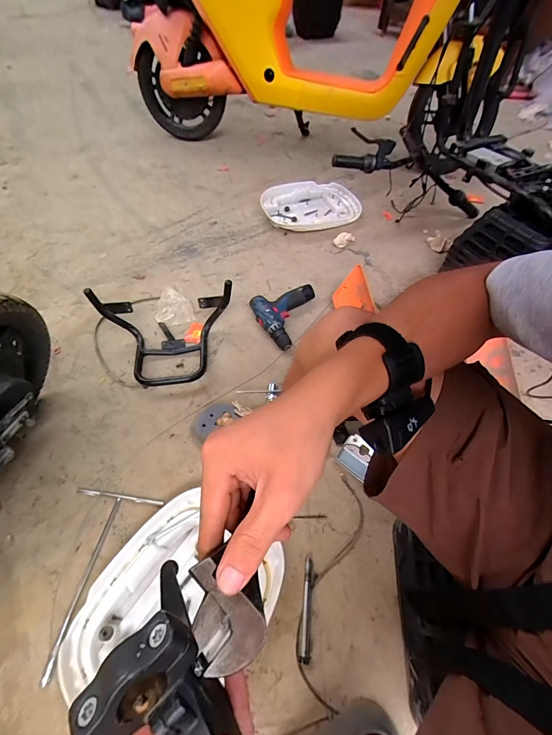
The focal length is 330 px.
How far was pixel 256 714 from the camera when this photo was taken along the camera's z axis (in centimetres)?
50.7

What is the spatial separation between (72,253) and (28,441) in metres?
0.659

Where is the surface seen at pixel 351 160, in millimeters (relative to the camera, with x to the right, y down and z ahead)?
(254, -695, 1113)

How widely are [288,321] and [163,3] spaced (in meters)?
1.304

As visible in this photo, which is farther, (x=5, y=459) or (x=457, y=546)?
(x=5, y=459)

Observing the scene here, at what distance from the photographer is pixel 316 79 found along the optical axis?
135.8 centimetres

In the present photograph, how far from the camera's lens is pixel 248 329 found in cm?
94.5

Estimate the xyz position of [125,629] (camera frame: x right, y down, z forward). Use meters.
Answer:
(-0.250, 0.435, 0.551)

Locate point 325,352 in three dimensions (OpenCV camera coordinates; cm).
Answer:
(5.0, -1.5, 33.8)

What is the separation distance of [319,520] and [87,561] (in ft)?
1.446

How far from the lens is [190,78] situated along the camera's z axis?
133.0 centimetres

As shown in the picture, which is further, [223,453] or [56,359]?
[56,359]

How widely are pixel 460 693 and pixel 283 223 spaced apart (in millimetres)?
1250

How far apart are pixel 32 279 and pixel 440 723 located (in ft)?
4.246

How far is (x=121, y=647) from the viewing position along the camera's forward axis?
149 mm

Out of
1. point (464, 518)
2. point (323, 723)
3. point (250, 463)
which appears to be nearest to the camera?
point (250, 463)

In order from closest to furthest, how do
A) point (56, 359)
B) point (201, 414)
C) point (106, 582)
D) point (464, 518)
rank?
point (464, 518) → point (106, 582) → point (201, 414) → point (56, 359)

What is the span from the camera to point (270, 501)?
193 millimetres

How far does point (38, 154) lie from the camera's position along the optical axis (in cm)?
144.6

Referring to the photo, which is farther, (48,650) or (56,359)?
(56,359)

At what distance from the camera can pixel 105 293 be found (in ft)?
3.283

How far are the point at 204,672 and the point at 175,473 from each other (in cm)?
56.9

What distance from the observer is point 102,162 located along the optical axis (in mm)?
1399
